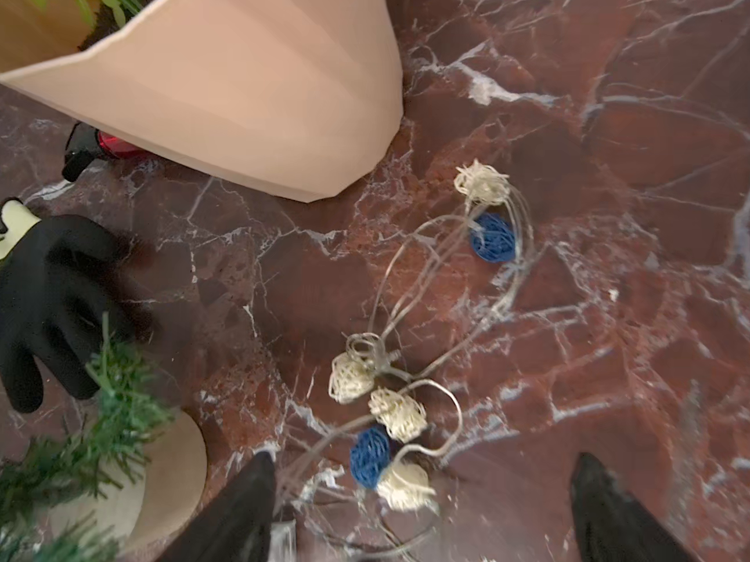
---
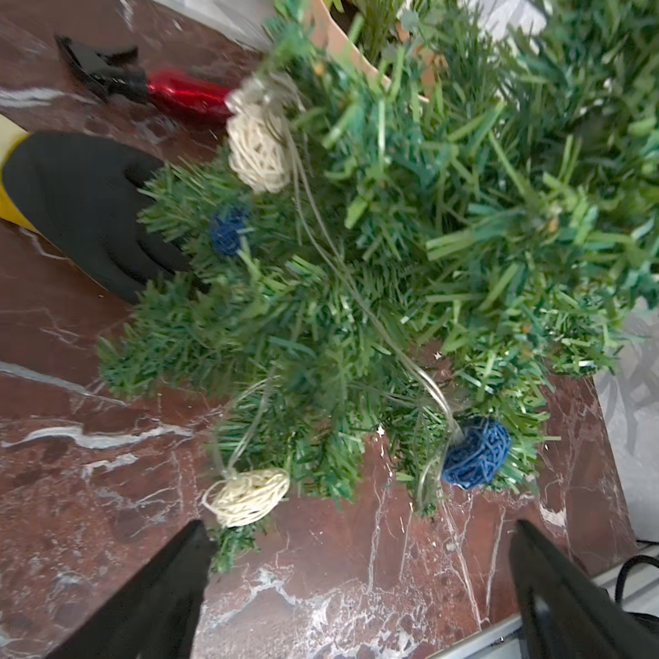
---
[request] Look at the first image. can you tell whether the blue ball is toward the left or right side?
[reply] Right.
